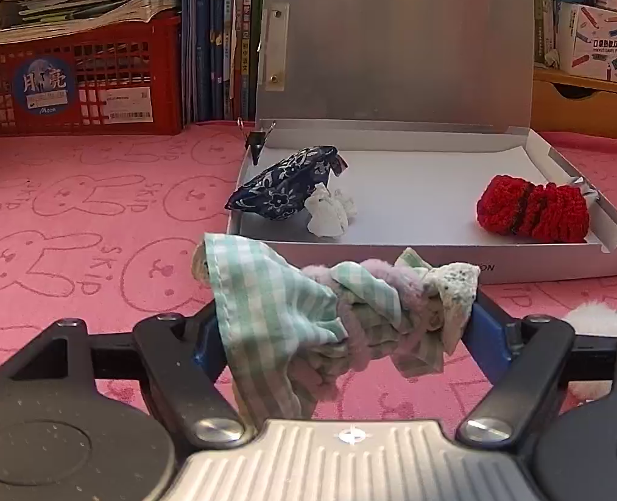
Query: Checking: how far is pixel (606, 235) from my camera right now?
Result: It's about 31.0 centimetres away.
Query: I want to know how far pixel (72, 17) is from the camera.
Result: 39.8 centimetres.
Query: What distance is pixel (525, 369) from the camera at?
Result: About 7.8 centimetres from the camera.
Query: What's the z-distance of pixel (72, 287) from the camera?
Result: I'd say 27.5 centimetres.
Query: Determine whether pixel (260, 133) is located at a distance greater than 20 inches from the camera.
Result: no
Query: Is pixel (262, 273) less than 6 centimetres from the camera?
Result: no
